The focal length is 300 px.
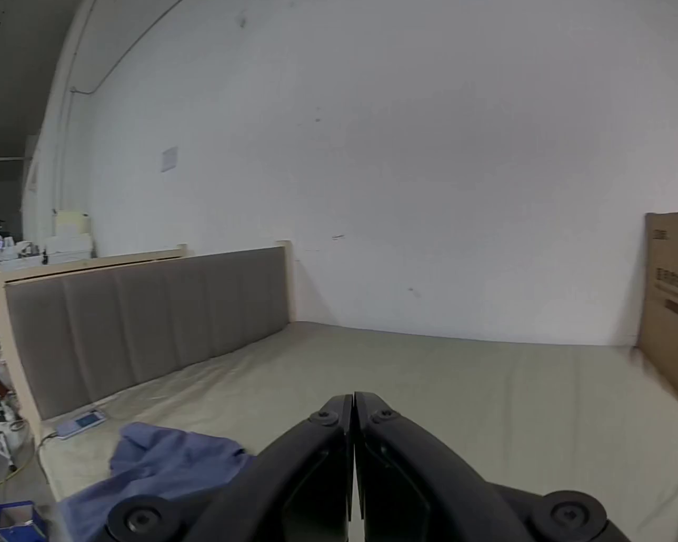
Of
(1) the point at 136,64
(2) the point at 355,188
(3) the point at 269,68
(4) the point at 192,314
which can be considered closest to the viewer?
(4) the point at 192,314

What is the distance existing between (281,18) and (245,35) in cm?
28.0

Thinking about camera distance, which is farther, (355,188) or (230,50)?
(230,50)

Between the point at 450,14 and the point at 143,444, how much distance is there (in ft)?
5.672

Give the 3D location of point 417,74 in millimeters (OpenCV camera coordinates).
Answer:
(307, -795, 1010)

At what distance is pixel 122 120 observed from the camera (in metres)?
2.225

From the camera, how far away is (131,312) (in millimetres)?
728

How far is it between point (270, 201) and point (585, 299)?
1.432 metres

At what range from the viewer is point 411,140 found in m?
1.071

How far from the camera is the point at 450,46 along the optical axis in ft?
3.028

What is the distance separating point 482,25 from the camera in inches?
33.06

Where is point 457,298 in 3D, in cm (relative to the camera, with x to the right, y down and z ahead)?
(44.8, 10.4, 107.4)

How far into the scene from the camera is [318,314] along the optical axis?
1385mm

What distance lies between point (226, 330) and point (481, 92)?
4.300 ft

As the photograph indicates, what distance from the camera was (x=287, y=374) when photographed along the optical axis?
0.855m

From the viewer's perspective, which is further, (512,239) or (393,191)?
(393,191)

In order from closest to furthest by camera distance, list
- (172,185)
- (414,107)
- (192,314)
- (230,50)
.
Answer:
(192,314) < (414,107) < (230,50) < (172,185)

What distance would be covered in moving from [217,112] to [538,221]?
69.72 inches

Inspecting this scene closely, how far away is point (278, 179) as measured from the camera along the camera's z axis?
139.2cm

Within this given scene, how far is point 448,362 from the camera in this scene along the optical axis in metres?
0.869

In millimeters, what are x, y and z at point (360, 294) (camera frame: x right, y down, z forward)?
(93, 102, 1267)

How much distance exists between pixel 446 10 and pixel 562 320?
4.437ft

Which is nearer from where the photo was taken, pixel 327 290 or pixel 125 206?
pixel 327 290
